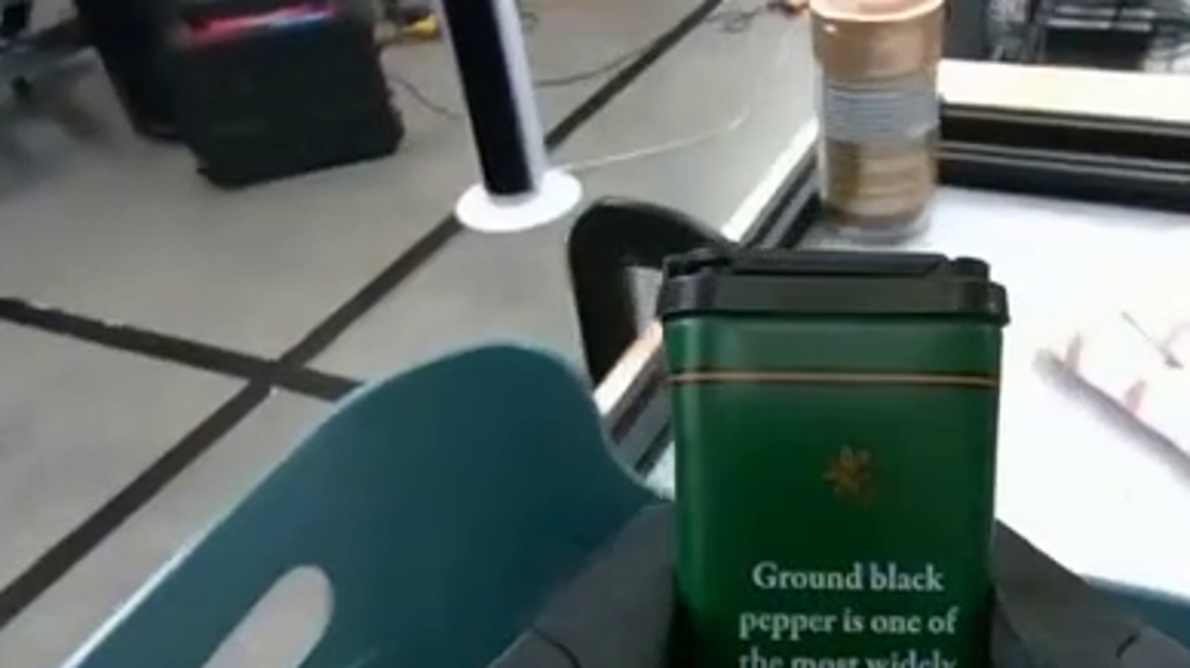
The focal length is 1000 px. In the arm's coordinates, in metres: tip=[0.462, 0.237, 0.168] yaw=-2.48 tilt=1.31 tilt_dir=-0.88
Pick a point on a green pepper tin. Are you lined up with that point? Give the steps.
Green pepper tin: at (832, 577)
Going straight down, the gripper lands at: (809, 558)
Gap right in the image ≈ 0.001 m
Gap up in the image ≈ -0.020 m
Image right, in the arm's axes = (cos(yaw), sin(yaw)) = (cos(-2.48), sin(-2.48)) = (-0.789, -0.614)
Image up, in the arm's axes = (-sin(yaw), cos(yaw)) = (0.614, -0.789)
Move = gap right × image right + gap up × image up = 0.001 × (-0.789, -0.614) + (-0.020) × (0.614, -0.789) = (-0.013, 0.015) m
Goal = tip + move = (0.462, 0.237) + (-0.013, 0.015) = (0.449, 0.252) m
Distance to move = √((-0.013)² + 0.015²) = 0.01985 m
Lined up (within 0.02 m)? 0.01985 < 0.02, so yes
